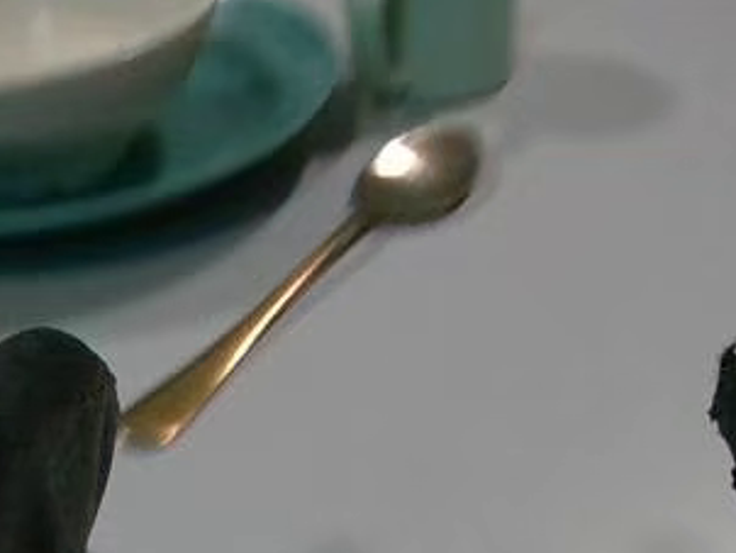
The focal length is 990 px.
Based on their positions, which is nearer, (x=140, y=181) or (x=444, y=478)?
(x=444, y=478)

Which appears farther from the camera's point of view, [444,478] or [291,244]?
[291,244]

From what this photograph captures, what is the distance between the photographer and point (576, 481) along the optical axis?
0.890ft

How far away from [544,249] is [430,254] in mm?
41

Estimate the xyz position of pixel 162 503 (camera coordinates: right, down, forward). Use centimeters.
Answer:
(-5.7, 6.3, 27.1)

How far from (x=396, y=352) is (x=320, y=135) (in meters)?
0.14

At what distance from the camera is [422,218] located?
0.38 meters

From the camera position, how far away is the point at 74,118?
1.099ft

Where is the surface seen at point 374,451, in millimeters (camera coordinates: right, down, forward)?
(2, 50, 283)

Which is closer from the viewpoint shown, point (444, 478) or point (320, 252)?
point (444, 478)

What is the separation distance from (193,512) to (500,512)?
83mm

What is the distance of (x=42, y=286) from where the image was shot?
352 mm

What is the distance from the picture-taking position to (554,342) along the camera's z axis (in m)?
0.32

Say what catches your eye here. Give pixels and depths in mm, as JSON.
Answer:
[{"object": "spoon", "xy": [303, 271], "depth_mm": 348}]

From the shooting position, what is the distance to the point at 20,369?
85 millimetres

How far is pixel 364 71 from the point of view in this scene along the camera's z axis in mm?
419

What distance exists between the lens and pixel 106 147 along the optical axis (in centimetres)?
36.5
